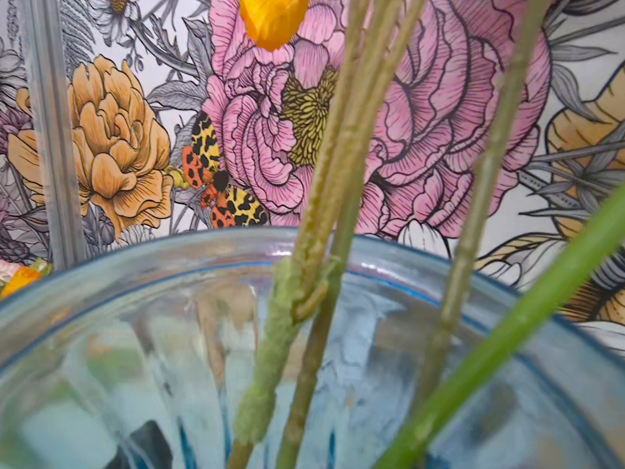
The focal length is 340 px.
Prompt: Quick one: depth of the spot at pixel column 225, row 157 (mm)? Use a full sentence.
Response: From where the picture was taken, the spot at pixel column 225, row 157 is about 412 mm away.

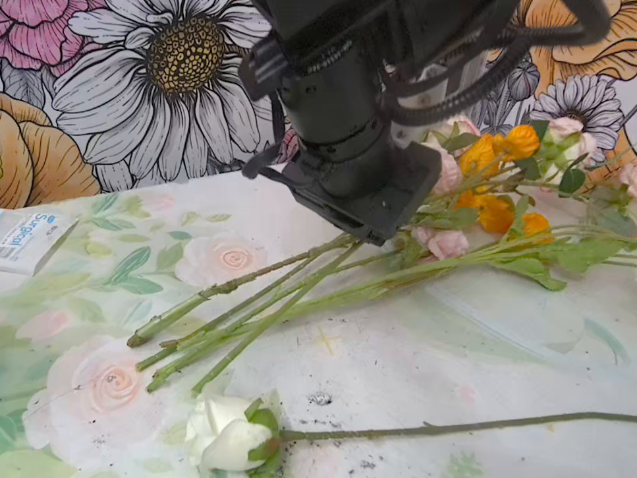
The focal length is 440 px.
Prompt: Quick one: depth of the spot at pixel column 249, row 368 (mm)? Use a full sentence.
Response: From where the picture was taken, the spot at pixel column 249, row 368 is about 349 mm away.

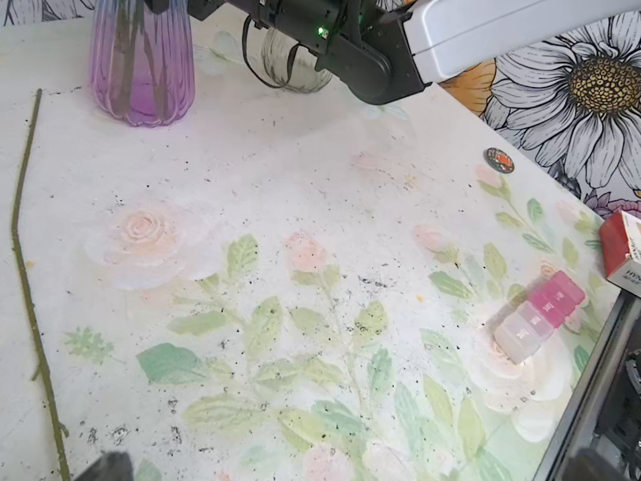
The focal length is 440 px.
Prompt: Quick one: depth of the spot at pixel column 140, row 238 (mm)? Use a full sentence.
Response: From where the picture was taken, the spot at pixel column 140, row 238 is about 412 mm away.

